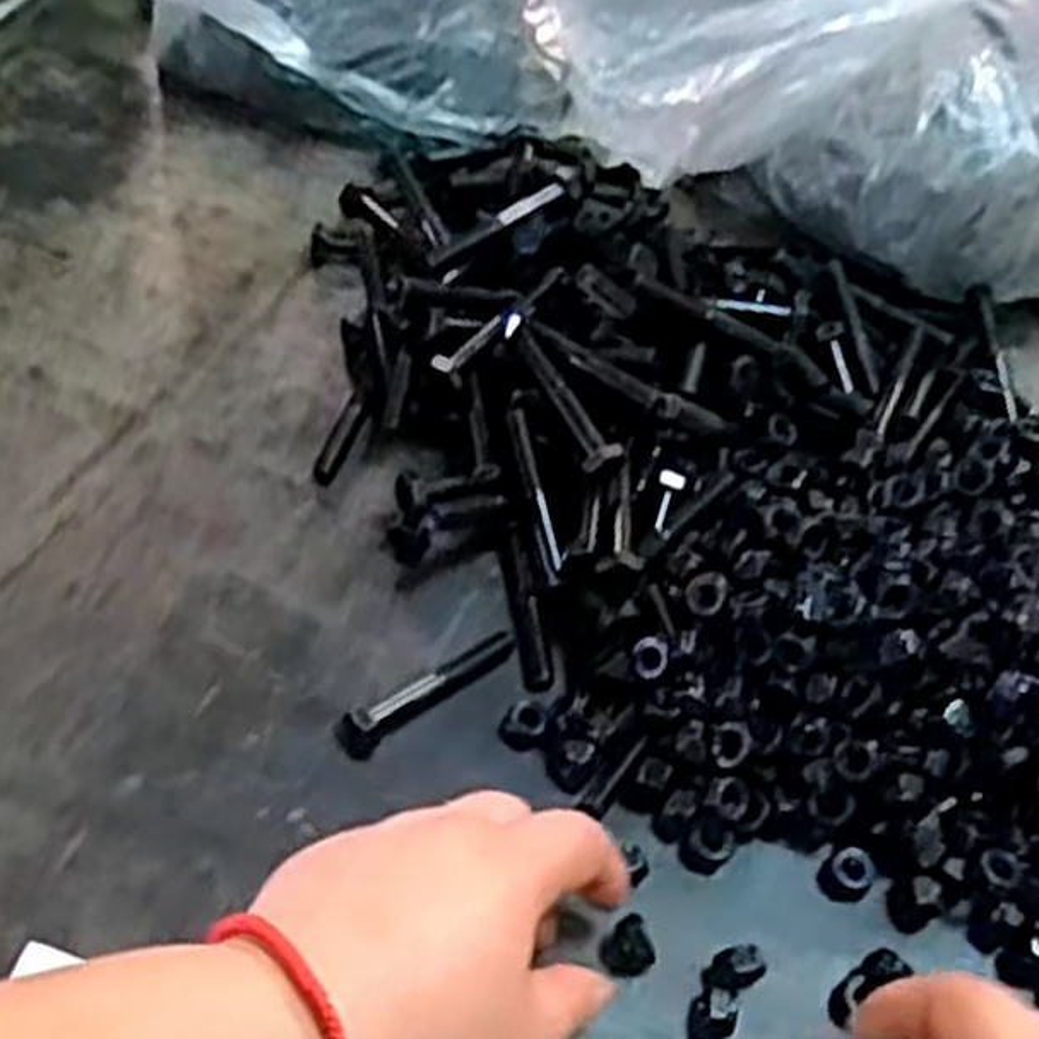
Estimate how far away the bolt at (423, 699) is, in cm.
48.5
